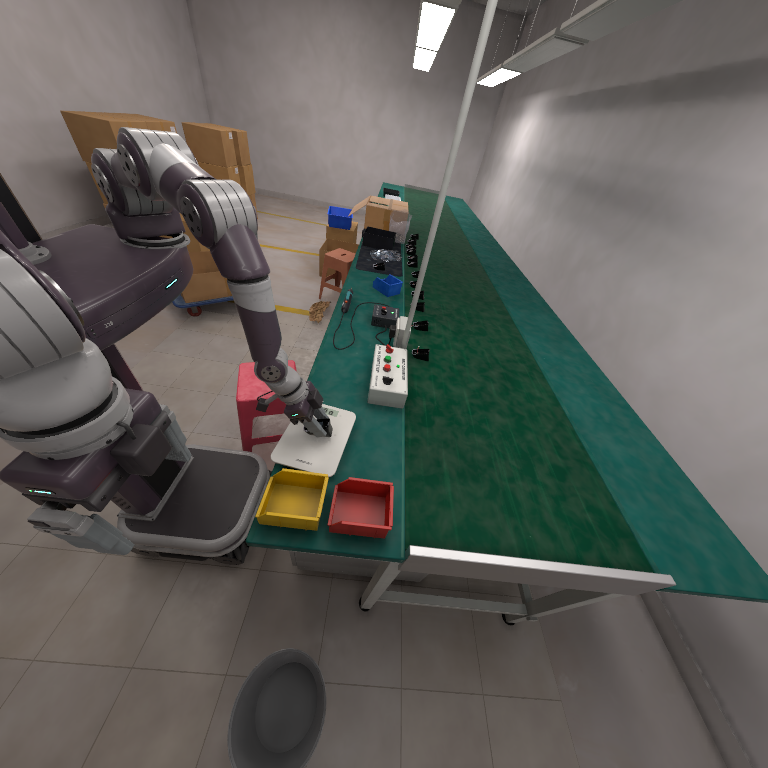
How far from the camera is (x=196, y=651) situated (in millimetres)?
950

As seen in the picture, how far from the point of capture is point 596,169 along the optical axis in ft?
6.745

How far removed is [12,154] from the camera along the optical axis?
2403 mm

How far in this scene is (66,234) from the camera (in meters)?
0.578

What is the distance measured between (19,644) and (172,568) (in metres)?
0.415

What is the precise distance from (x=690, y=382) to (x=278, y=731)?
2.078m

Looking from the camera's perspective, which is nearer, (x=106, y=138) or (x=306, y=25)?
(x=106, y=138)

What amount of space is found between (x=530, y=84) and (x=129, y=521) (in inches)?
219.80

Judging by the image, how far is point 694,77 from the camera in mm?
1448

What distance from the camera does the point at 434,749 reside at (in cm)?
88.3

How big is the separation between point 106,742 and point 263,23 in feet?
23.429

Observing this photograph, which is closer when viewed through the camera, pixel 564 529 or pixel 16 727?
pixel 564 529

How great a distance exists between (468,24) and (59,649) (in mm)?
7093

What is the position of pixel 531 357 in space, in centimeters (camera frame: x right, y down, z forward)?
(68.0, -12.2, 126.7)

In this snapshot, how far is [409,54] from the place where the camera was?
4.142m

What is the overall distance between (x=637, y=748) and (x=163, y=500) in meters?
1.905

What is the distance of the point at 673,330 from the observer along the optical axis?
1.358 metres

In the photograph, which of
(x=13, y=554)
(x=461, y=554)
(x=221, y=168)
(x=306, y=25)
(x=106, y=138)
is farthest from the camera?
(x=306, y=25)

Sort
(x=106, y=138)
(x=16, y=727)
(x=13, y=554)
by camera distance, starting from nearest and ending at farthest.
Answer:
(x=16, y=727)
(x=13, y=554)
(x=106, y=138)

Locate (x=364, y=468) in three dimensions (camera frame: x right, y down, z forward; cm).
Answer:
(-5.2, 22.4, 72.8)

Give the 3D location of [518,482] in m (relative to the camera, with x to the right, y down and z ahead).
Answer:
(0.379, 0.278, 0.775)

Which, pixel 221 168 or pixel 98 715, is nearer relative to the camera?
pixel 98 715

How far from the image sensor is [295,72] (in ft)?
14.200
